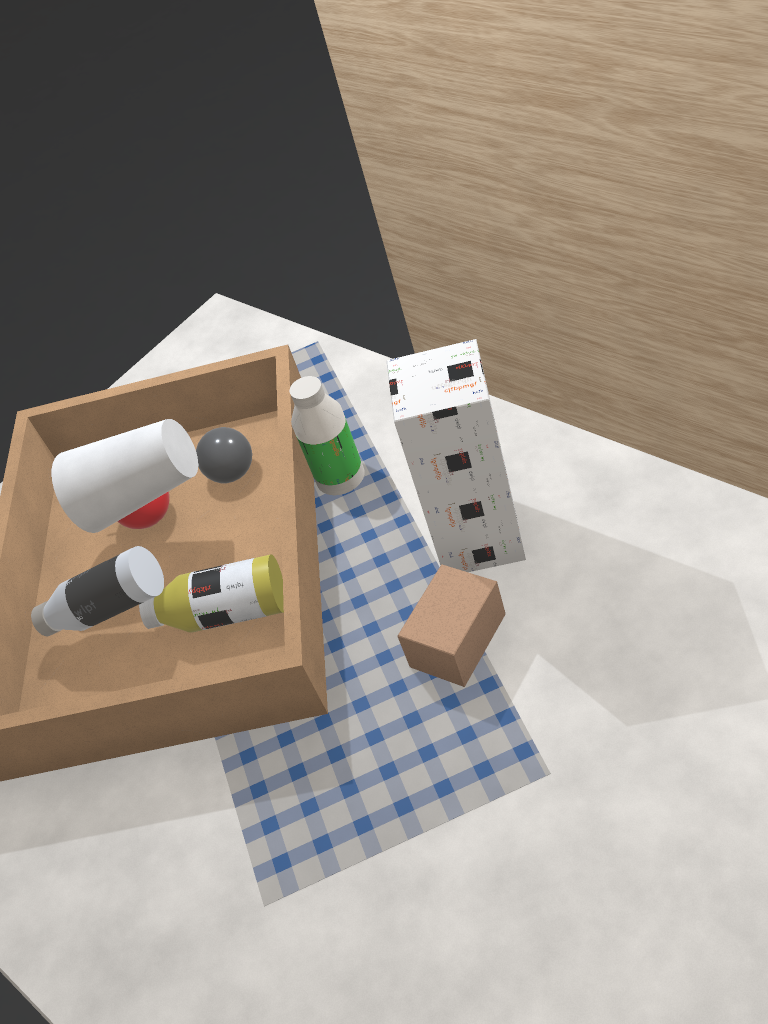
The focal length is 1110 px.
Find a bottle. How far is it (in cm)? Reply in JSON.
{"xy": [325, 438], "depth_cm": 103.5}
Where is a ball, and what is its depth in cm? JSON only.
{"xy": [224, 455], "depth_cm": 109.5}
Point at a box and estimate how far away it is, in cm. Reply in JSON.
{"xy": [452, 625], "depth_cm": 89.8}
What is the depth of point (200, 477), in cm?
115.1
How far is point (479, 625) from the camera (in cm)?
90.8
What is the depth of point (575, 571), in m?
0.965
